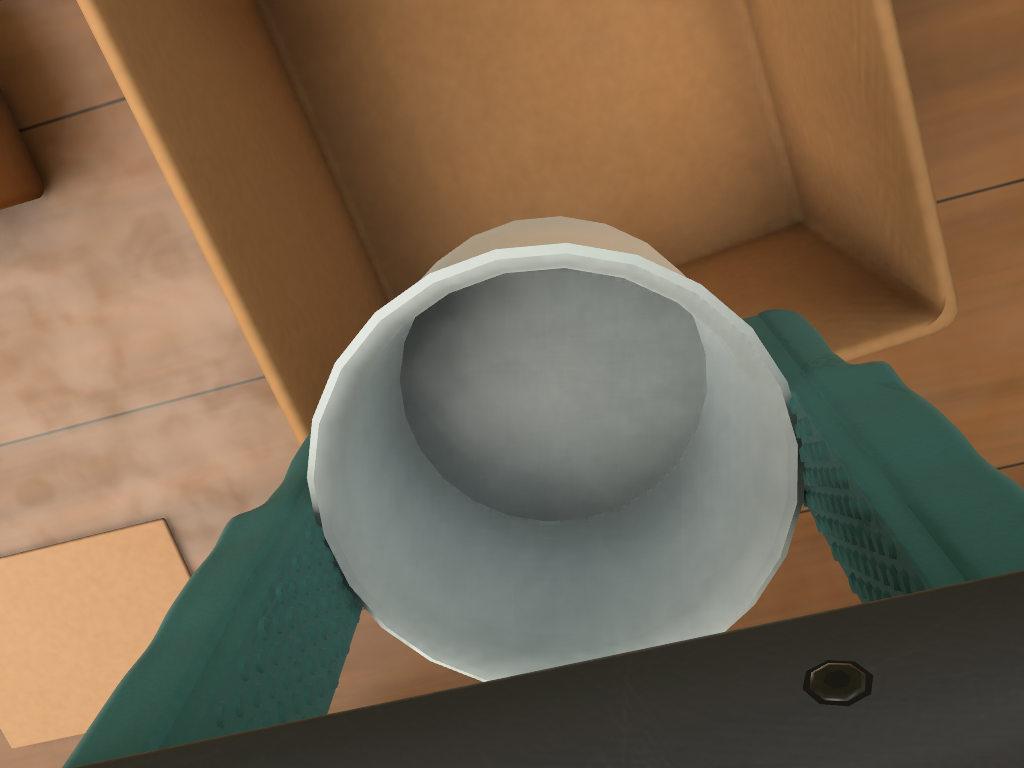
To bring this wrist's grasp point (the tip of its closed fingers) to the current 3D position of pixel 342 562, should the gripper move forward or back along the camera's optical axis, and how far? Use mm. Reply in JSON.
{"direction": "back", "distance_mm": 34}

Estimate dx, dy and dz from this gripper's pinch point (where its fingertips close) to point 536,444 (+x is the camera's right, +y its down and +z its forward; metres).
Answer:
(-0.004, 0.006, 0.010)

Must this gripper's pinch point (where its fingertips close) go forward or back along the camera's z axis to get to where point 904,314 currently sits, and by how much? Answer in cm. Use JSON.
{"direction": "forward", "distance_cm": 8.7}

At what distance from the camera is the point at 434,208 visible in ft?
1.34

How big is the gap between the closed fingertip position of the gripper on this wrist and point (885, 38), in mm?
141

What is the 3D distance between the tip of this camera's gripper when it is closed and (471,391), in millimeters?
20

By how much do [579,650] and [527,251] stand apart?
2.92 inches

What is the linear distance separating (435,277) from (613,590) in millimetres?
76

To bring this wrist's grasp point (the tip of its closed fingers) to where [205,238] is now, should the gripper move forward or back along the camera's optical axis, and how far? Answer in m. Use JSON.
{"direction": "forward", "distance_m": 0.076}

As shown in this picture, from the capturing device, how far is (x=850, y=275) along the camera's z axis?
319 mm

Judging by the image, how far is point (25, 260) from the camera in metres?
0.43

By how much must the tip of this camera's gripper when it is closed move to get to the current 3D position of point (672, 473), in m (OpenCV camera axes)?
(0.025, 0.012, 0.009)

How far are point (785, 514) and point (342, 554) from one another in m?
0.07

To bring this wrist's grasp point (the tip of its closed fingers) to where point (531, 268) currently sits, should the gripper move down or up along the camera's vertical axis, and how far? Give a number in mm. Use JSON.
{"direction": "up", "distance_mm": 25}

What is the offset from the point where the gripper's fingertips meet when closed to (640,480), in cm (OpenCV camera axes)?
(1.8, 1.3, 1.2)

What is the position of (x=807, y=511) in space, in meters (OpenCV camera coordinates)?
(0.151, 0.065, 0.463)

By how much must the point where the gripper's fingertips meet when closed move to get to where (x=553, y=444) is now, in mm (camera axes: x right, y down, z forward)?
(-1, 6, 9)

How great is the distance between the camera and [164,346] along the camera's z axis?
44.5cm

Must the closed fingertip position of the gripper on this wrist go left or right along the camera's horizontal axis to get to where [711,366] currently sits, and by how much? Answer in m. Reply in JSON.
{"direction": "right", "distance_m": 0.030}

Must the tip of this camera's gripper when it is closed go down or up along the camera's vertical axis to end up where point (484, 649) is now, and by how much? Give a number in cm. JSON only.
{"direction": "down", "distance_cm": 4.0}
